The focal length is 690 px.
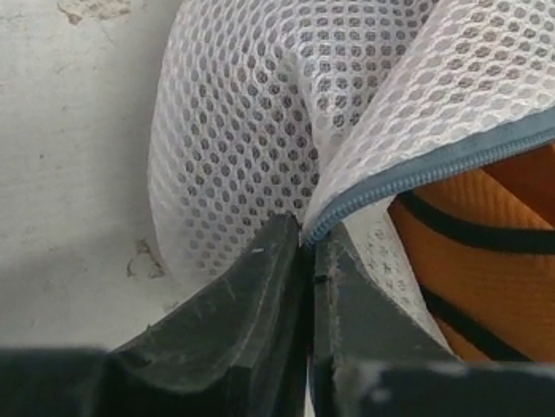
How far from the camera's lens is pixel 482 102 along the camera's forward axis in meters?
0.128

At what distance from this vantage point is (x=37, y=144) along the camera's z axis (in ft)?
0.643

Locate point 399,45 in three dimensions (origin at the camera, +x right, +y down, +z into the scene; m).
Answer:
(0.027, -0.036, 0.148)

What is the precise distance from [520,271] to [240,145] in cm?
7.0

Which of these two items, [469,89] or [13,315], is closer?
[469,89]

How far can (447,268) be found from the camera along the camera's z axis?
15.7 centimetres

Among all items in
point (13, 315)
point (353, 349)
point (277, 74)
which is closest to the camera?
point (353, 349)

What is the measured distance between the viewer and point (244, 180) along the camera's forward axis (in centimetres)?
16.8

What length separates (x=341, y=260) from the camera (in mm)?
114

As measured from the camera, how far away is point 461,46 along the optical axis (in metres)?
0.132

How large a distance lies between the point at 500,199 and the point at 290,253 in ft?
0.179

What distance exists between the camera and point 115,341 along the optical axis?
21.7 cm

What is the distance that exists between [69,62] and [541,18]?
5.12 inches

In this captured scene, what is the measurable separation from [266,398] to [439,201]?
86 millimetres

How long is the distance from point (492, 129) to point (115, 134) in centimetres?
12.1

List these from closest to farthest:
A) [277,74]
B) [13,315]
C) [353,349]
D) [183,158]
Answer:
[353,349], [277,74], [183,158], [13,315]

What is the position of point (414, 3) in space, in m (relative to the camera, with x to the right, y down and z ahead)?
(0.031, -0.046, 0.151)

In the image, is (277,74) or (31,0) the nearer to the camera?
(277,74)

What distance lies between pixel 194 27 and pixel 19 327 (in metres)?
0.097

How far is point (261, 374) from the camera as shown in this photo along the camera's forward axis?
0.253ft

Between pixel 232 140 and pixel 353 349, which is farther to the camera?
pixel 232 140

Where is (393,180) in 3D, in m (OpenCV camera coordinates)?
(0.022, -0.005, 0.127)

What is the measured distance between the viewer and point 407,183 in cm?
12.7
